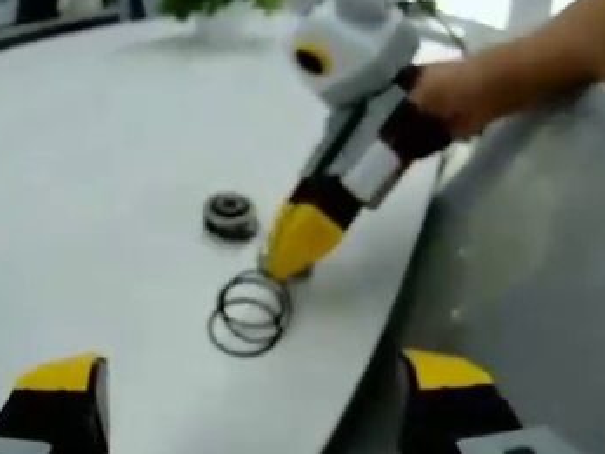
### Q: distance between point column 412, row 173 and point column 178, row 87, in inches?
About 15.5 inches apart.

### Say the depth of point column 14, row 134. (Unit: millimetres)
The depth is 362 millimetres.

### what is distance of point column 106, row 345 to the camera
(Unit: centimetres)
The depth is 18.9 centimetres.

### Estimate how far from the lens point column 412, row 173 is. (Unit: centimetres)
About 42.4 centimetres from the camera.

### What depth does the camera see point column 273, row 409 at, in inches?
Depth: 7.2 inches.

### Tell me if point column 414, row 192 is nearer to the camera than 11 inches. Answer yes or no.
no

